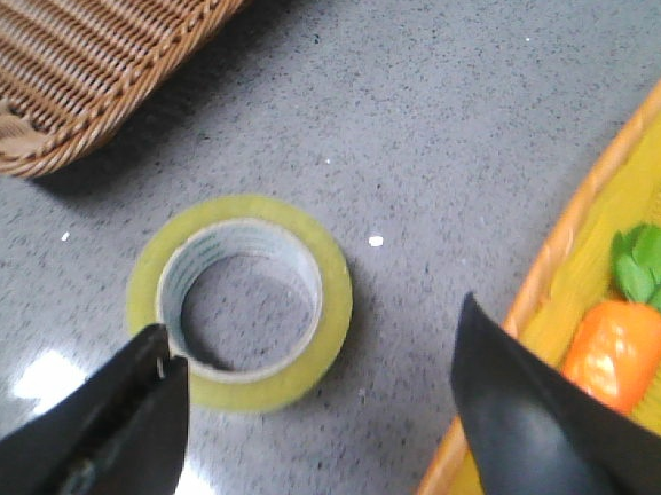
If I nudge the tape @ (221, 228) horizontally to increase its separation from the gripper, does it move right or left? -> left
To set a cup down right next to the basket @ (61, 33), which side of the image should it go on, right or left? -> left
